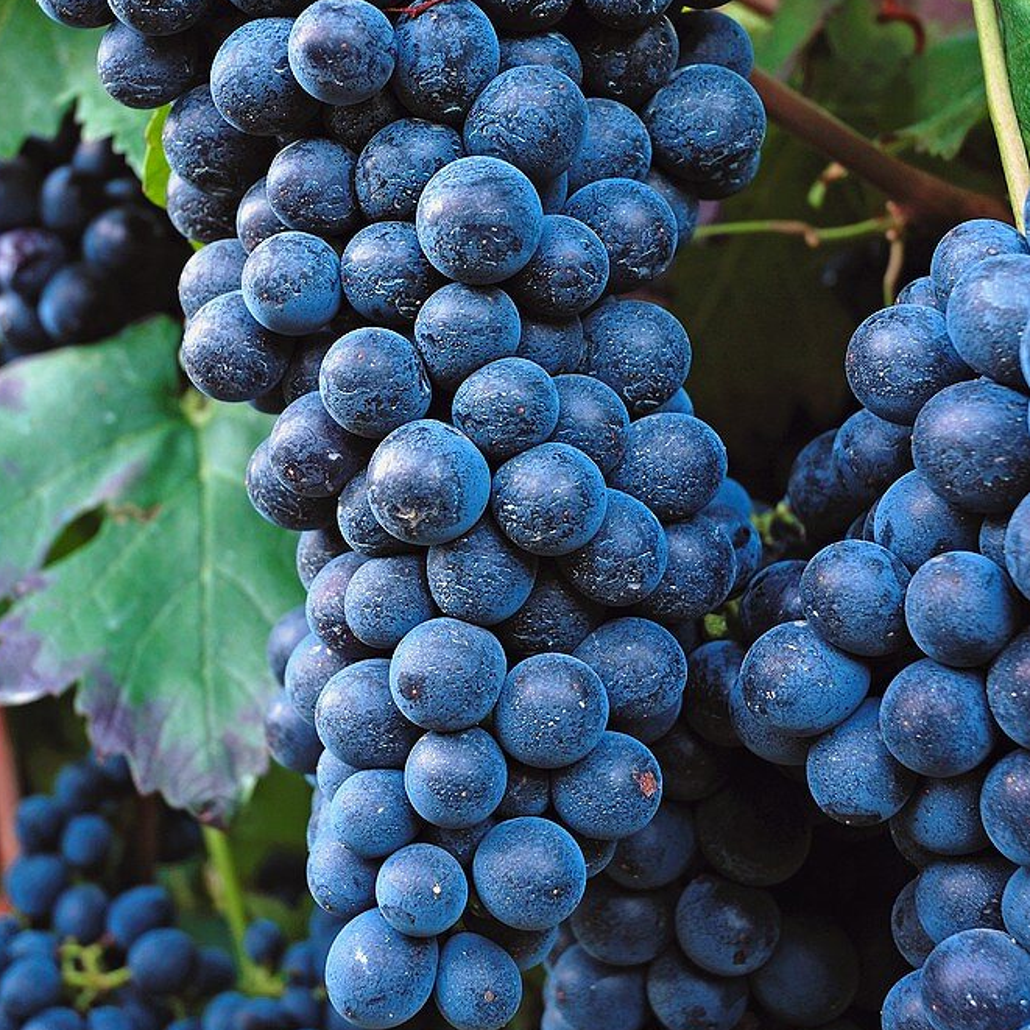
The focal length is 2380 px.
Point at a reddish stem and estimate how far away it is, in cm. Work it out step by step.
Location: (874, 159)
Edge pixels: (751, 81), (1008, 218)
Apparent size = sqrt((1008 - 751)**2 + (218 - 81)**2) = 291 px
True size ~ 4.8 cm
Depth = focal length * true size / apparent size = 2380 * 4.8 / 291 = 39.3 cm
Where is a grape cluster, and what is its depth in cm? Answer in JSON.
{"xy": [446, 265], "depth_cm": 28.1}
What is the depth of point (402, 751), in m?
0.281
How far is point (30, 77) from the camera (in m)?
0.449
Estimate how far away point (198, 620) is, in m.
0.419
